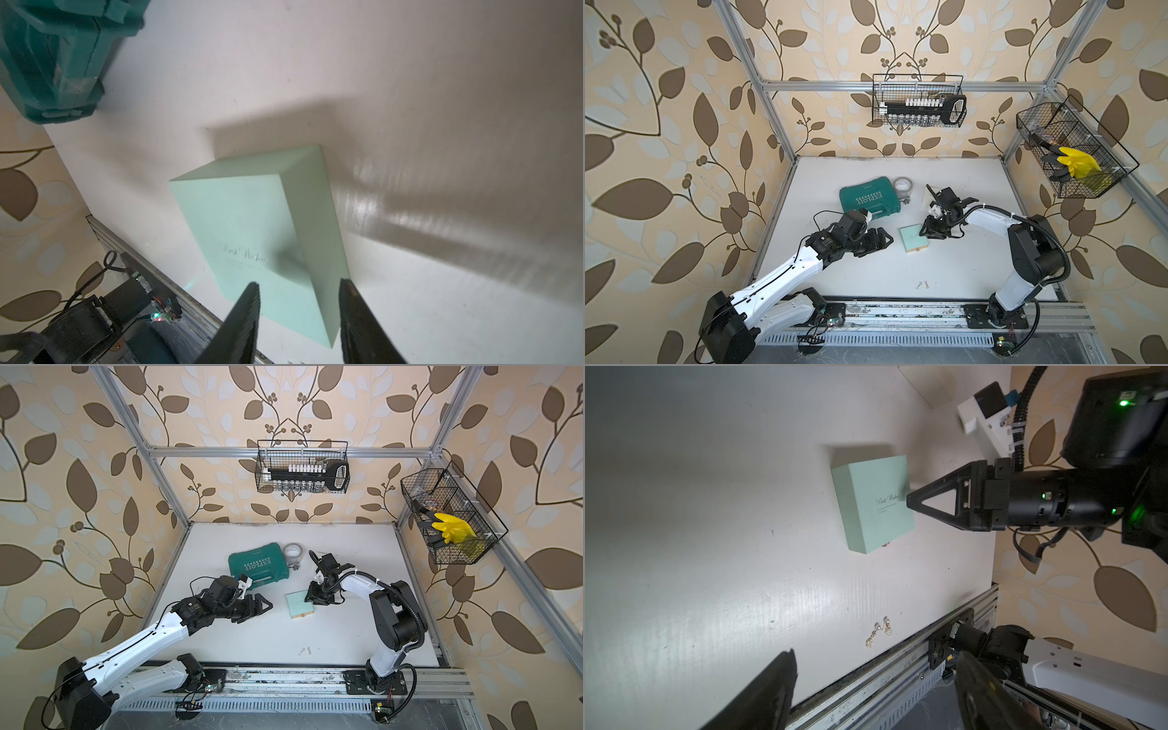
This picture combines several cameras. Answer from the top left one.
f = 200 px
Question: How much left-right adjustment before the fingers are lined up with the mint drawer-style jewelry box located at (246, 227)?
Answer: It comes to 23 millimeters to the left.

